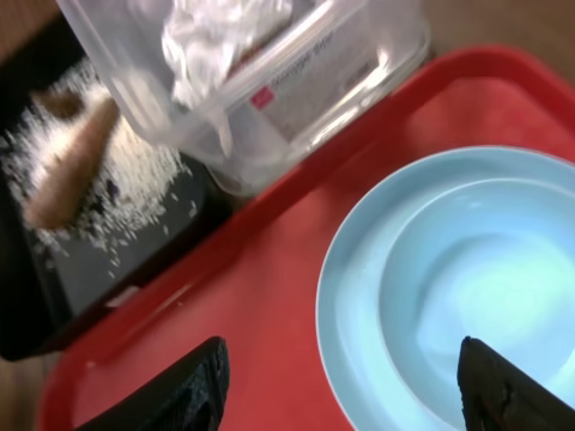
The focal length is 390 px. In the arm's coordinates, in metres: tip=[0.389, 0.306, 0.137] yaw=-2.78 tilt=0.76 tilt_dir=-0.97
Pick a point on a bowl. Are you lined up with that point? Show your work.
Bowl: at (527, 287)
Going straight down, the gripper lands at: (394, 346)
Gap right in the picture ≈ 0.074 m
Gap up in the picture ≈ 0.032 m
Picture right, in the arm's axes = (cos(yaw), sin(yaw)) = (cos(-2.78), sin(-2.78)) = (-0.935, -0.354)
Picture up, in the arm's axes = (-sin(yaw), cos(yaw)) = (0.354, -0.935)
Move = gap right × picture right + gap up × picture up = 0.074 × (-0.935, -0.354) + 0.032 × (0.354, -0.935) = (-0.058, -0.056) m
Goal = tip + move = (0.389, 0.306) + (-0.058, -0.056) = (0.331, 0.250) m
Distance to move = √((-0.058)² + (-0.056)²) = 0.081 m
Lined up (within 0.02 m)? 0.081 ≥ 0.02, so no
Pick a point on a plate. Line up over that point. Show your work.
Plate: at (347, 313)
Going straight down, the gripper lands at: (394, 346)
Gap right in the picture ≈ -0.029 m
Gap up in the picture ≈ 0.019 m
Picture right, in the arm's axes = (cos(yaw), sin(yaw)) = (cos(-2.78), sin(-2.78)) = (-0.935, -0.354)
Picture up, in the arm's axes = (-sin(yaw), cos(yaw)) = (0.354, -0.935)
Move = gap right × picture right + gap up × picture up = -0.029 × (-0.935, -0.354) + 0.019 × (0.354, -0.935) = (0.034, -0.007) m
Goal = tip + move = (0.389, 0.306) + (0.034, -0.007) = (0.423, 0.299) m
Distance to move = √(0.034² + (-0.007)²) = 0.035 m
Already lined up (within 0.02 m)? 0.035 ≥ 0.02, so no
